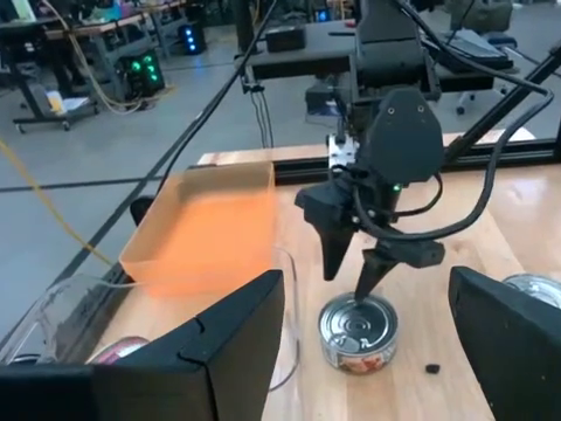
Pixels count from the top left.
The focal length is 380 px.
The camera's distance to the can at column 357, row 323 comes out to 40 centimetres.
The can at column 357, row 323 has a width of 8 centimetres.
